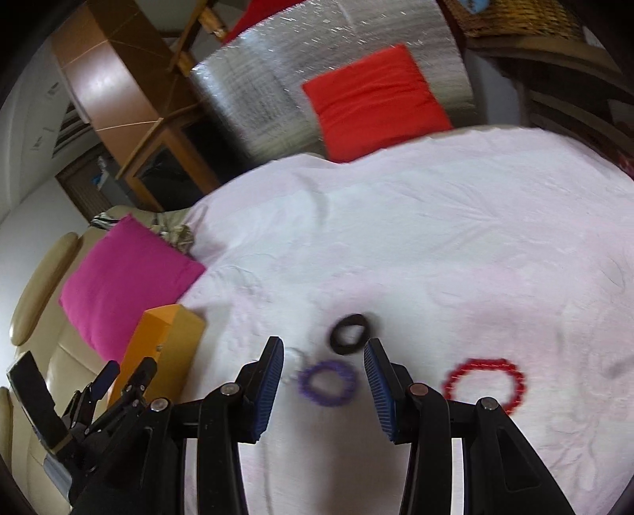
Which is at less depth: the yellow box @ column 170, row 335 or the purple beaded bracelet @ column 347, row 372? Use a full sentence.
Of the yellow box @ column 170, row 335 and the purple beaded bracelet @ column 347, row 372, the one in front from the camera's view is the purple beaded bracelet.

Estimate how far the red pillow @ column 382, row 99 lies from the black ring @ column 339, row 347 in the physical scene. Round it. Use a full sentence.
The estimated distance from the red pillow @ column 382, row 99 to the black ring @ column 339, row 347 is 72 cm.

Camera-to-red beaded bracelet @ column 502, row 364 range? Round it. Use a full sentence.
The red beaded bracelet @ column 502, row 364 lies at roughly 15 cm from the camera.

